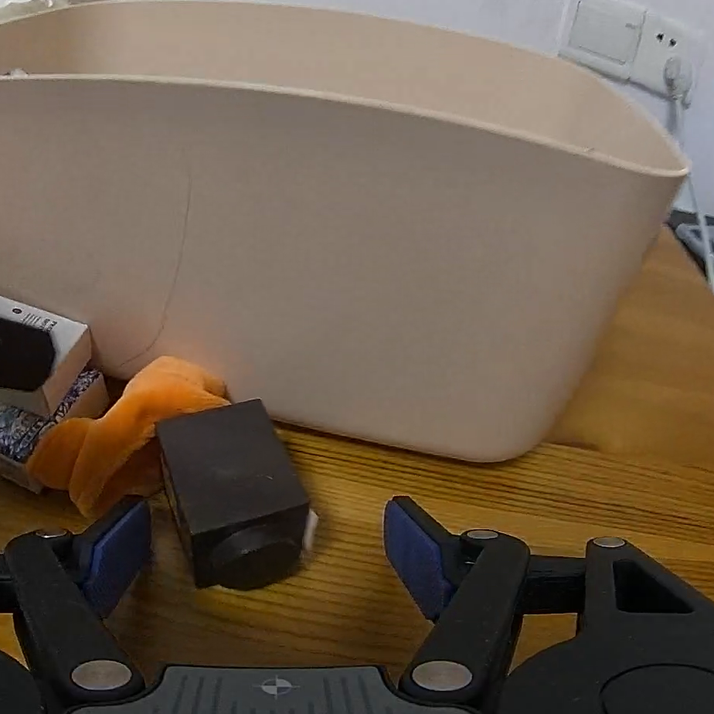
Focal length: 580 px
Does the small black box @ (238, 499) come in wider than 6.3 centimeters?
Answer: Nope.
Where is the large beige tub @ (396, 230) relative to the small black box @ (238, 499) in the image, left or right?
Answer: right
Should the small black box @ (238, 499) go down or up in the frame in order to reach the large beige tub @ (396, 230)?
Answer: up
